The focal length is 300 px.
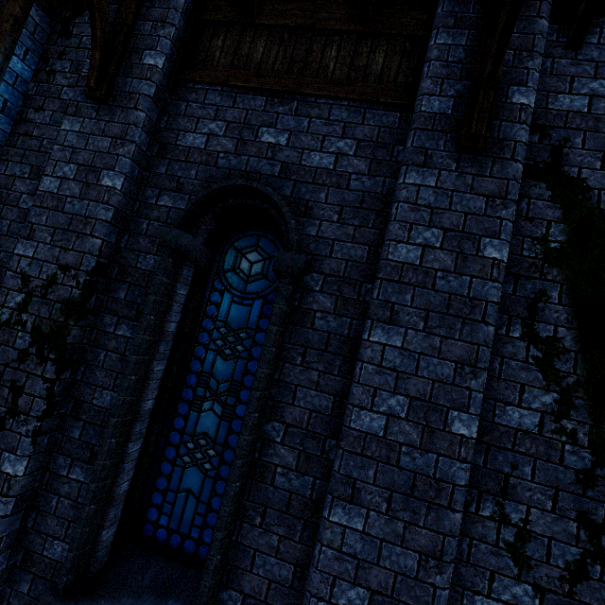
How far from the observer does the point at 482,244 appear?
2615 mm

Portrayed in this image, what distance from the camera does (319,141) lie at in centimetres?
329

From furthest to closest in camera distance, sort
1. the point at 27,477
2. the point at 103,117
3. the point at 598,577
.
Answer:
the point at 103,117 → the point at 27,477 → the point at 598,577

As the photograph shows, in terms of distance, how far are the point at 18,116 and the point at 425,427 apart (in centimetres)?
599

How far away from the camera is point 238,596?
2711 millimetres

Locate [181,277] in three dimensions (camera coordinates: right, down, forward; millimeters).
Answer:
(-1281, -266, 3215)

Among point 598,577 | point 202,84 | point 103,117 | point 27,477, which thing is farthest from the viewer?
point 202,84

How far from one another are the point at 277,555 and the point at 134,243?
344 centimetres

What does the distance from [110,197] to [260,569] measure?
12.9 ft

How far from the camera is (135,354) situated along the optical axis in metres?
2.91

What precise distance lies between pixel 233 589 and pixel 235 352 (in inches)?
85.2

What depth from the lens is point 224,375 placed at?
3.49m

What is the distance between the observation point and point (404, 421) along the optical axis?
248cm

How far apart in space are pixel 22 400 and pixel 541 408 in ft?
15.9

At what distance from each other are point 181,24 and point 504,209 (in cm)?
414

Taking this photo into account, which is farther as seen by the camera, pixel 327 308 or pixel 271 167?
pixel 271 167

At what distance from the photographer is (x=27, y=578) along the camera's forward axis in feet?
9.80

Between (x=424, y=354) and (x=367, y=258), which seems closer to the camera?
(x=424, y=354)

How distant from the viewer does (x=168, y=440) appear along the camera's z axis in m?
3.46

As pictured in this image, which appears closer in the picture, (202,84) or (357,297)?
(357,297)

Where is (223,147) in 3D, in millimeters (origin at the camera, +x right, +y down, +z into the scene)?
(-897, -1756, 3438)

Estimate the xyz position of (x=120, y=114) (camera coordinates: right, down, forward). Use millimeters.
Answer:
(-2014, -2077, 3348)

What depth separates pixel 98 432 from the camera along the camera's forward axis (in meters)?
3.12
